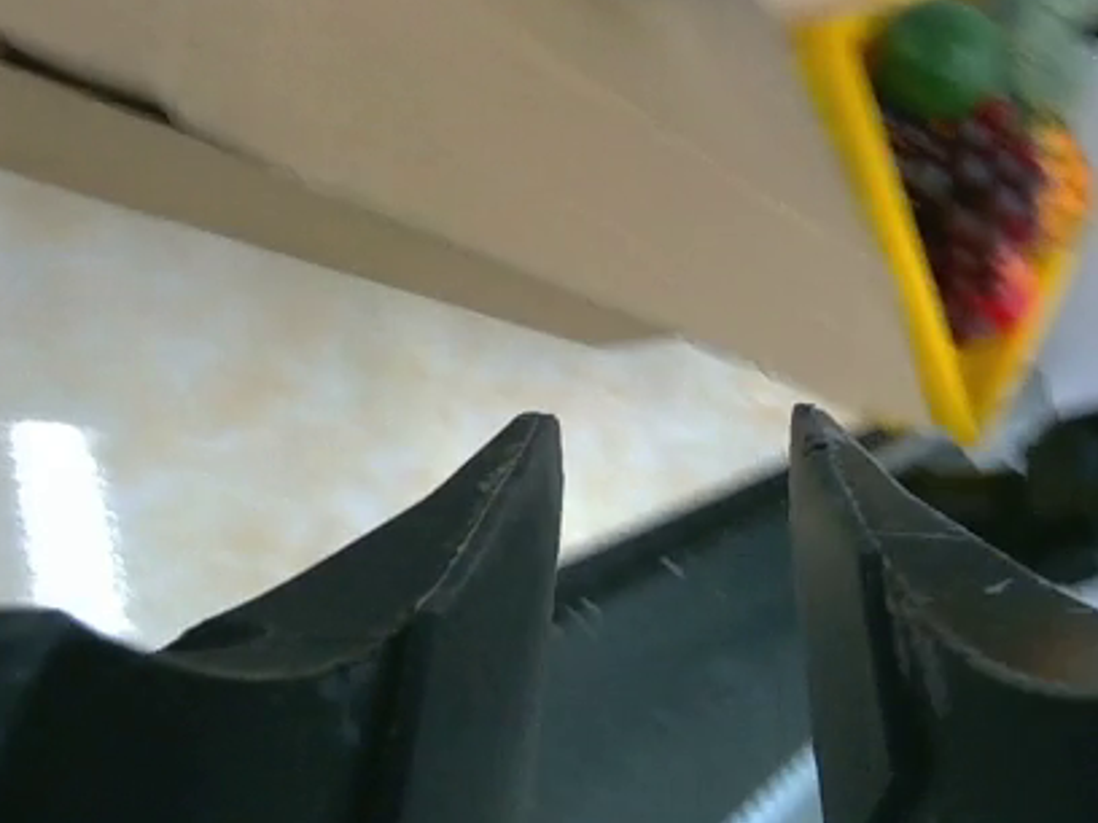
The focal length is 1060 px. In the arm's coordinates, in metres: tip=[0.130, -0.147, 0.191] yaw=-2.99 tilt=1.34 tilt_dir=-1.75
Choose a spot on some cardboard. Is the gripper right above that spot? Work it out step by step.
Cardboard: at (216, 1)
Where the gripper would land: (76, 507)
Error right in the picture ≈ -0.040 m, after correcting for the viewing angle (in raw pixels, the point is right of the landing spot)
Error up in the picture ≈ 0.077 m
Picture right, in the arm's axes = (cos(yaw), sin(yaw)) = (cos(-2.99), sin(-2.99)) = (-0.989, -0.151)
Picture up, in the arm's axes = (-sin(yaw), cos(yaw)) = (0.151, -0.989)
Move = error right * picture right + error up * picture up = -0.040 * (-0.989, -0.151) + 0.077 * (0.151, -0.989) = (0.051, -0.070) m
Goal = tip + move = (0.130, -0.147) + (0.051, -0.070) = (0.181, -0.217) m
Length of the move = sqrt(0.051^2 + (-0.070)^2) = 0.087 m
Lined up (within 0.02 m)? 0.087 >= 0.02, so no
